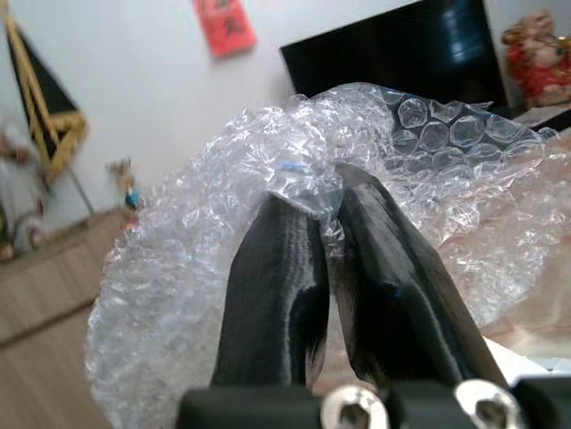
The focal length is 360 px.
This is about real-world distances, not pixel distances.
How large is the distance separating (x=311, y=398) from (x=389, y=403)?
0.013 meters

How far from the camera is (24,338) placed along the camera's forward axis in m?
0.840

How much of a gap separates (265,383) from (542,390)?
4.2 cm

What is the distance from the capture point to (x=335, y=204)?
0.243ft

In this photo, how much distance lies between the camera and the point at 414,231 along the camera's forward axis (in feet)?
0.219

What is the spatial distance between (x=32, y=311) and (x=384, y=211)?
1013 mm

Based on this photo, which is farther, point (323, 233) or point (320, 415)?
point (323, 233)

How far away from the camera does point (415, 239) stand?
0.215ft

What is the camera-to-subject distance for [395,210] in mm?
69

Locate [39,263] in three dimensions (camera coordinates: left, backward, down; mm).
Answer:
(577, -842, 118)

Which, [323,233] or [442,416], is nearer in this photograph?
[442,416]

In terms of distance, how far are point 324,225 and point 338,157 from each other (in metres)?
0.030

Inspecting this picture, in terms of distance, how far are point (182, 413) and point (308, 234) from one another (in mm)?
34

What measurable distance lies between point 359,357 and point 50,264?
968 mm

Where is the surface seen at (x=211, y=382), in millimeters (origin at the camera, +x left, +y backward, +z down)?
(14, -65, 30)

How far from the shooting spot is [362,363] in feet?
0.236

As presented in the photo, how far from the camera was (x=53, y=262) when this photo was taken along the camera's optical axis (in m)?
0.849

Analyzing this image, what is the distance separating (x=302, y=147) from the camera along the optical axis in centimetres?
9.1

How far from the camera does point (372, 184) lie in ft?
0.247

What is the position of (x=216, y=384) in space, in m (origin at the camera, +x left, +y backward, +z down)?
(0.012, -0.063, 0.030)
